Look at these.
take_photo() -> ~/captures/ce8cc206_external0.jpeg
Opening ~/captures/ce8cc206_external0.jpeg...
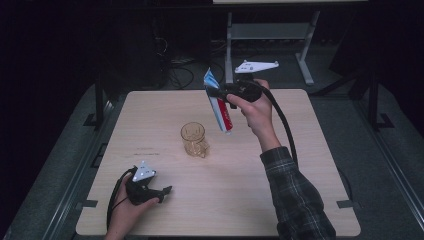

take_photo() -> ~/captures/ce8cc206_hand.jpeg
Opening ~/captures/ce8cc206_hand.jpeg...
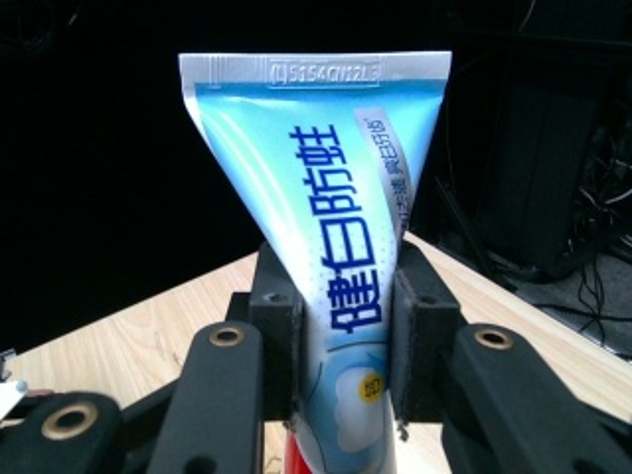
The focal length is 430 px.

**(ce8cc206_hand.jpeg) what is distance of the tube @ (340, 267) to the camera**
81 millimetres

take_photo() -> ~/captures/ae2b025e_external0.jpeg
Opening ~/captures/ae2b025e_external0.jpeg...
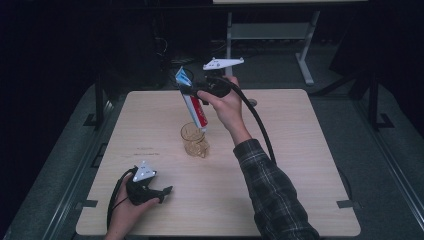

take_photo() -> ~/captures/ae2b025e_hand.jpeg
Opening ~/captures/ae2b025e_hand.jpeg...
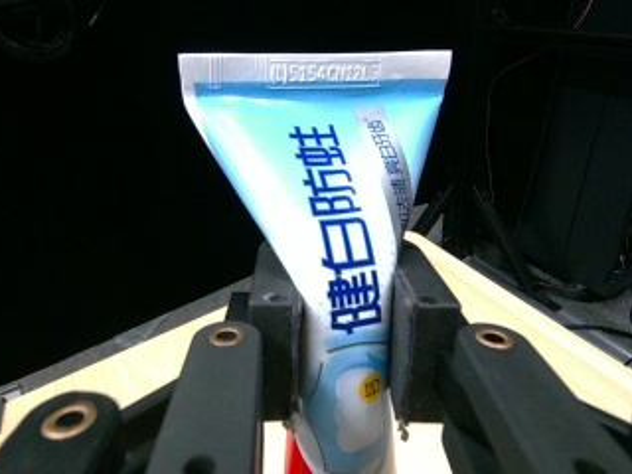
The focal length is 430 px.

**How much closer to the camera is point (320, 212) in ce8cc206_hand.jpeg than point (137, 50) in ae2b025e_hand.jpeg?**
746 millimetres

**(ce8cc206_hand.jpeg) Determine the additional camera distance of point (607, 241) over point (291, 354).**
1376 millimetres

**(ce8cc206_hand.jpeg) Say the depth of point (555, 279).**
1414 millimetres

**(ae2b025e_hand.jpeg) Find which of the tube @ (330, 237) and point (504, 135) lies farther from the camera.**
Point (504, 135)

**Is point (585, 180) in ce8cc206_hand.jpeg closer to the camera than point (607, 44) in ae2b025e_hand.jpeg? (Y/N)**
N

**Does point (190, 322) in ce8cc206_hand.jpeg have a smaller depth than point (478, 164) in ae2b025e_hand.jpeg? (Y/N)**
Y

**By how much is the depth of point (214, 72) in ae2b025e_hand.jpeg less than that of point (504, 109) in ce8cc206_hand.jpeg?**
1151 millimetres

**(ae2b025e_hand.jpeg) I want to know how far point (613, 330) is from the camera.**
1225 millimetres

